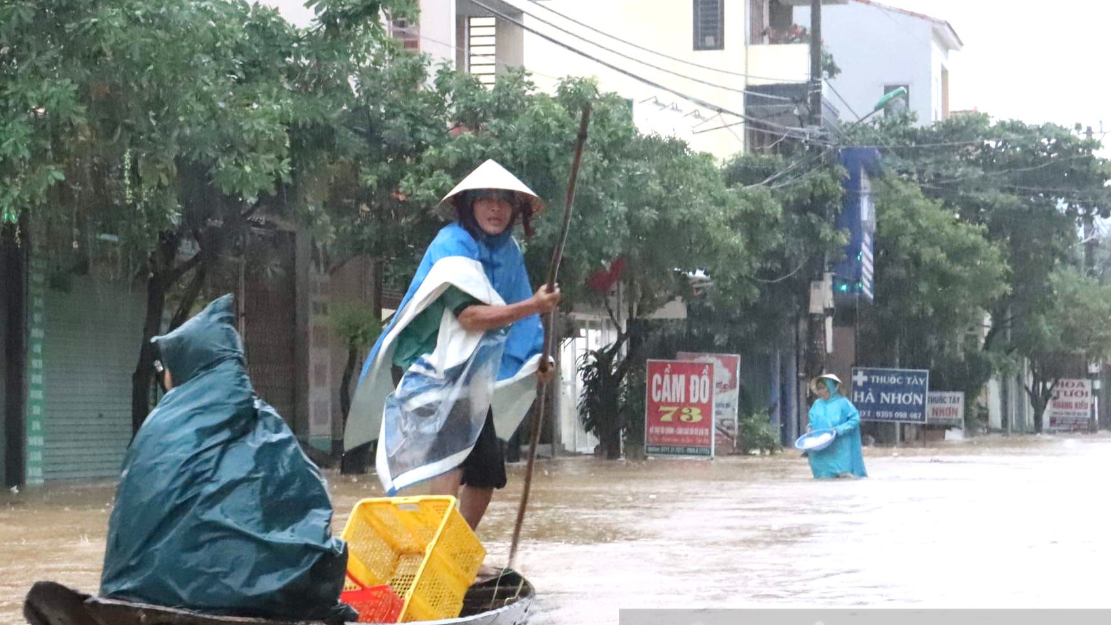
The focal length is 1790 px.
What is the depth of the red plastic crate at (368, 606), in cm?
673.4
